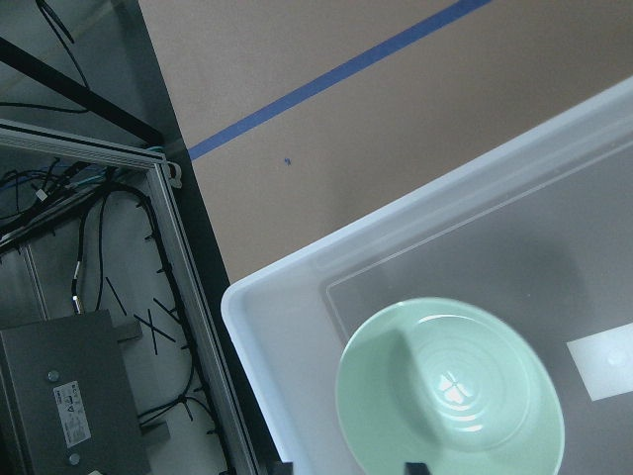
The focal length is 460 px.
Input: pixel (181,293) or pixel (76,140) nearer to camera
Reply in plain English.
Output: Of pixel (181,293) and pixel (76,140), the camera is closer to pixel (76,140).
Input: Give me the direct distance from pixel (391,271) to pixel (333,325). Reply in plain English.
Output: A string stretched from pixel (391,271) to pixel (333,325) would measure 5.6 cm.
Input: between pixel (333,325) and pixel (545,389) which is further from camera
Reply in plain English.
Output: As for pixel (333,325) and pixel (545,389), the farther away is pixel (333,325).
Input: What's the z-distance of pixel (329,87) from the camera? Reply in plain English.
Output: The picture puts pixel (329,87) at a depth of 32.0 cm.
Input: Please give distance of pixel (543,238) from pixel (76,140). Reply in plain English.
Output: As the crow flies, pixel (543,238) to pixel (76,140) is 106.5 cm.
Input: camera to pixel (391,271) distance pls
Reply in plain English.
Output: Pixel (391,271) sits 30.5 cm from the camera.
